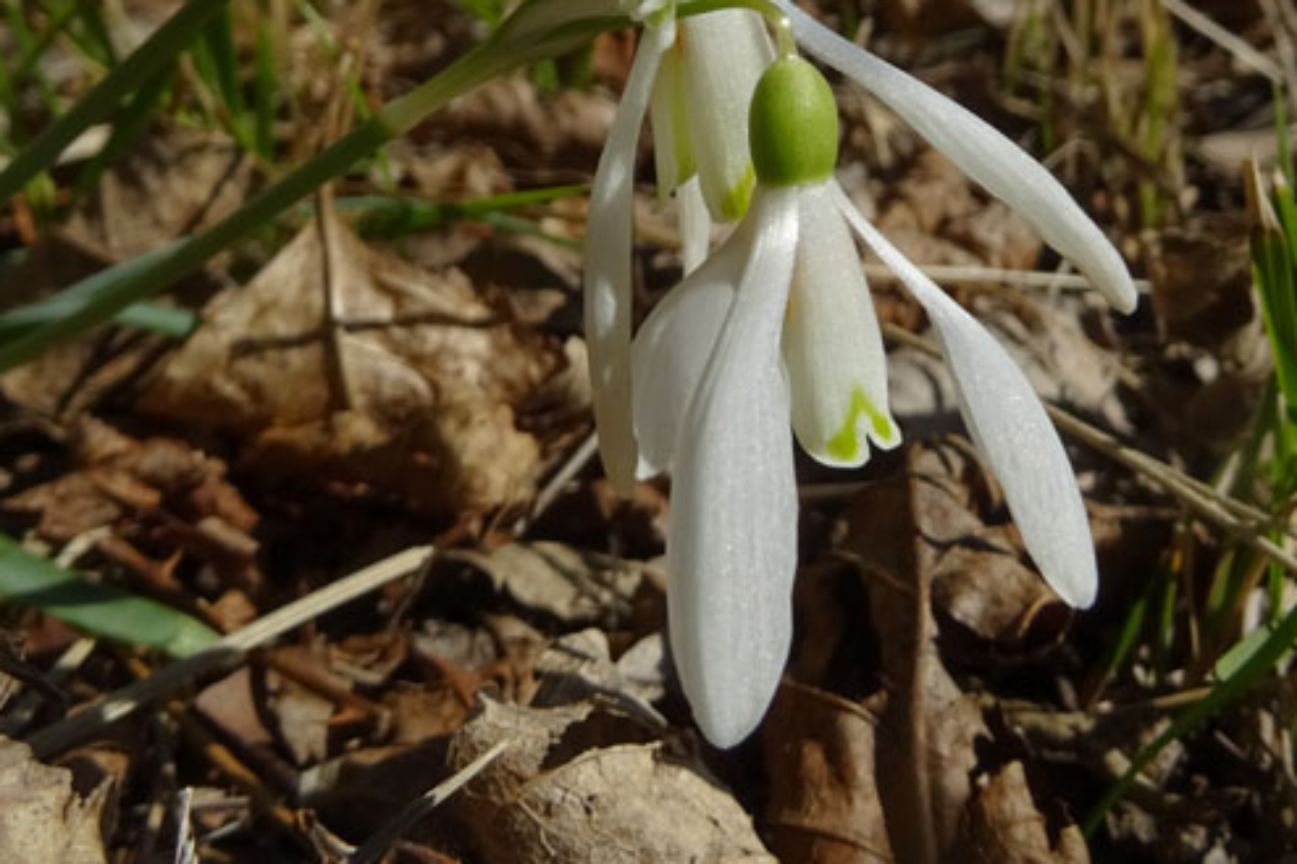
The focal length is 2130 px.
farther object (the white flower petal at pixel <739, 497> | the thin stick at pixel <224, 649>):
The thin stick.
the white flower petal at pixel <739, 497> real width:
0.6 centimeters.
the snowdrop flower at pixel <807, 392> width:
2.0 centimeters.
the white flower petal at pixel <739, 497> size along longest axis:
2.5 centimeters.
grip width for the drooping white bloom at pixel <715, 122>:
2.8 centimeters.
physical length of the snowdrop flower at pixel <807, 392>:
3.1 centimeters.
